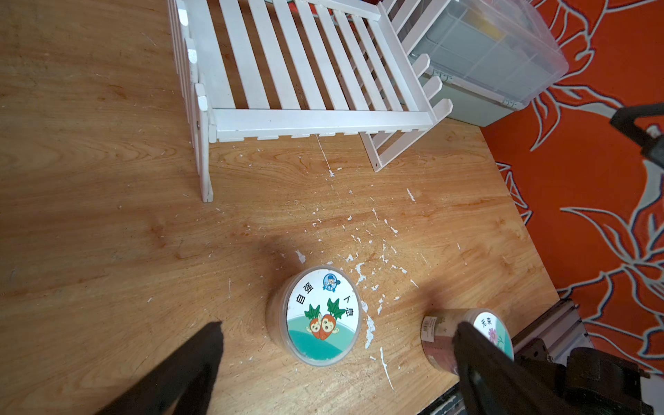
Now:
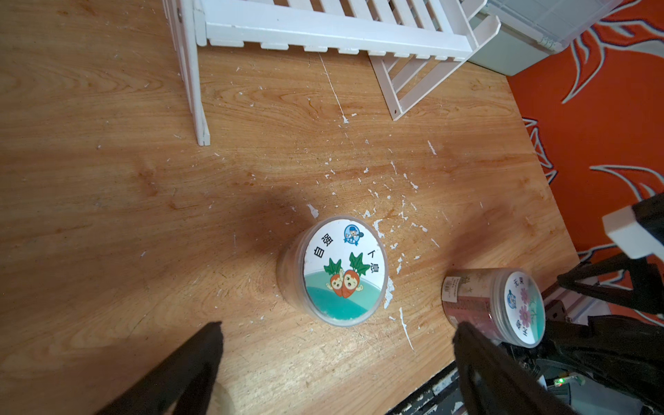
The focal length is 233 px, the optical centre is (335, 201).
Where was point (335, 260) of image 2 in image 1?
[314, 306]
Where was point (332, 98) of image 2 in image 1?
[320, 155]
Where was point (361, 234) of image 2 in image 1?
[338, 282]
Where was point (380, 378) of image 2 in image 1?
out of view
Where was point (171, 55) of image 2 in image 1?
[184, 127]
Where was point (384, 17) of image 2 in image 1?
[358, 106]
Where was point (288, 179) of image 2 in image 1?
[279, 228]
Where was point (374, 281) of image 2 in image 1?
[348, 324]
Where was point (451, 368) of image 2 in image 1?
[433, 407]
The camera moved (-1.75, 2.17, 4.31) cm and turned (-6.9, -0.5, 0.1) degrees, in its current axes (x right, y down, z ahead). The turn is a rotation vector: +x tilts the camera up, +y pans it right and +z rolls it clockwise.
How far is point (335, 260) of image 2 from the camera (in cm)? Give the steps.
In image 1: (314, 306)
Lens distortion: small
Corrected for the turn = (314, 306) rotated by (6.9, 0.5, -0.1) degrees = (317, 274)
Disparity in x = 317 - 335 = -18 px
Pixels from centre = 317 - 335 = -18 px
Depth = (focal length * move right - pixels from centre * move ahead) / disparity = (233 * (-1.75) - (-18) * 4.31) / (-18) = (-407.75 - (-77.58)) / (-18) = -330.17 / (-18) = 18.3 cm
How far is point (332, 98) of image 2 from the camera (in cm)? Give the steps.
In image 1: (320, 155)
Lens distortion: small, but non-square pixels can throw off triangulation
Depth: about 34.1 cm
